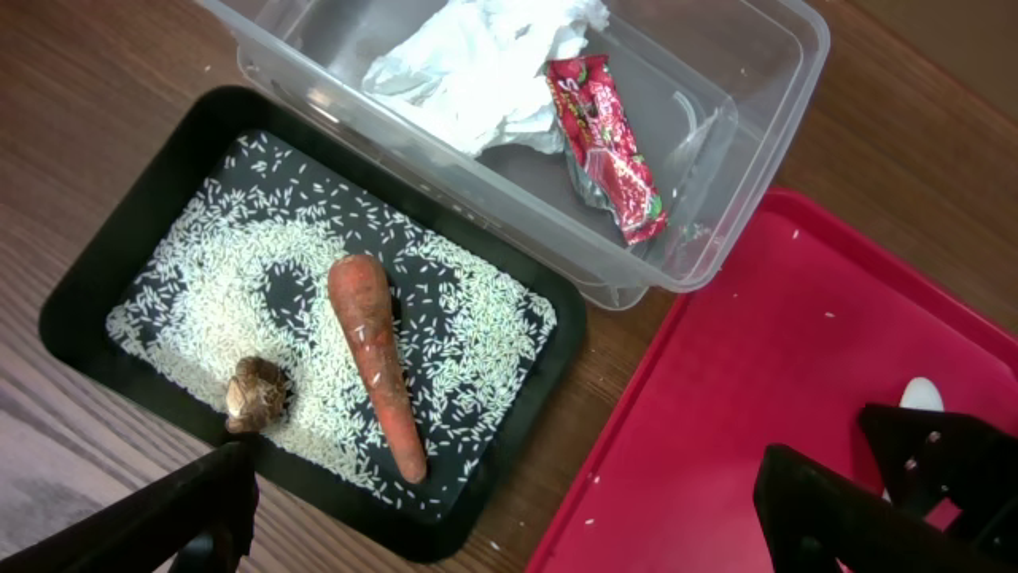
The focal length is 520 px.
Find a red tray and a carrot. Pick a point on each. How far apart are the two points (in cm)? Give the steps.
Red tray: at (818, 323), depth ≈ 37.7 cm
Carrot: at (358, 287), depth ≈ 30.5 cm
Difference across the image ≈ 31.7 cm
Depth difference = 37.7 − 30.5 = 7.2 cm
Total distance = √(difference across the image² + depth difference²) = √(31.7² + 7.2²) = 32.5 cm
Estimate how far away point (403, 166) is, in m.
0.348
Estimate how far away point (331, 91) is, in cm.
27.7
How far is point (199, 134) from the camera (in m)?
0.315
